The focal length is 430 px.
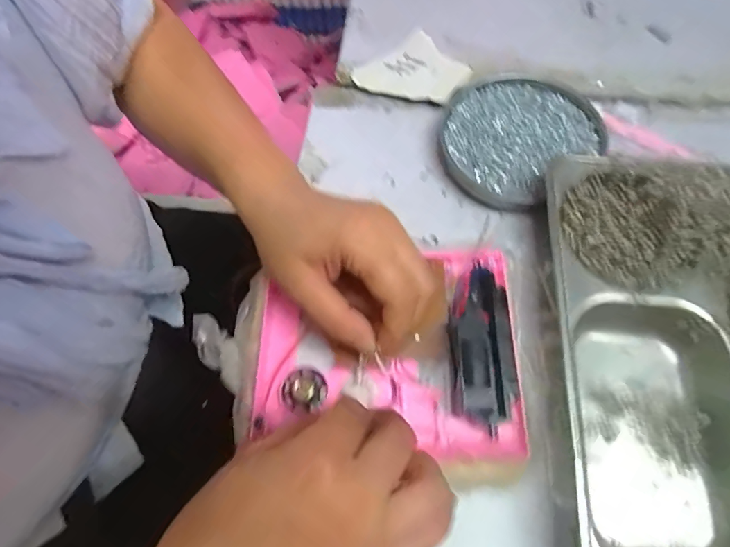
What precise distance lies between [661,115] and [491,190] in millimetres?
193

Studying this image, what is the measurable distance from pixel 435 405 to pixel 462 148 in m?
0.23

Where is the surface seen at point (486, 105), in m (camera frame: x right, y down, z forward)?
(0.112, -0.154, 0.391)

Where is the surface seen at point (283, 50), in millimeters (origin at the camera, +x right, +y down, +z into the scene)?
(-211, -585, 1122)

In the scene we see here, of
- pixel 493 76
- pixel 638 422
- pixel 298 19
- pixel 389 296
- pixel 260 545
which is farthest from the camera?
pixel 298 19

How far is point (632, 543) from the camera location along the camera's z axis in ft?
0.84

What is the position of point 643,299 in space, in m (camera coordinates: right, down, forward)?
(0.187, 0.017, 0.285)

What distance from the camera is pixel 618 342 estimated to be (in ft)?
0.99

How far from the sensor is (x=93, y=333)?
0.23m

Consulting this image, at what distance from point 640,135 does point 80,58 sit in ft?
1.41

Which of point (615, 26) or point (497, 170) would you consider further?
point (615, 26)

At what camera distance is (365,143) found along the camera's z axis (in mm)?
404

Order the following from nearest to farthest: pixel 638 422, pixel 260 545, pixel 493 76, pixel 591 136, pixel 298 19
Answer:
pixel 260 545
pixel 638 422
pixel 591 136
pixel 493 76
pixel 298 19

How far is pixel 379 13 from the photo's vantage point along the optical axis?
459 millimetres

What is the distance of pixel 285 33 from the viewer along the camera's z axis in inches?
44.58

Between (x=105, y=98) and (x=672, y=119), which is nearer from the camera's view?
(x=105, y=98)

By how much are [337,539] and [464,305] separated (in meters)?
0.15

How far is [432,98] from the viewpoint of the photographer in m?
0.41

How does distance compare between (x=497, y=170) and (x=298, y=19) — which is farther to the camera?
(x=298, y=19)

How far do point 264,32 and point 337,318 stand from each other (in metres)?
1.11

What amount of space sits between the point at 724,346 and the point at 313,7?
1.29 meters

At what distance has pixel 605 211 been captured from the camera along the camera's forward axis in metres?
0.31

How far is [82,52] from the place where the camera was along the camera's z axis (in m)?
0.26
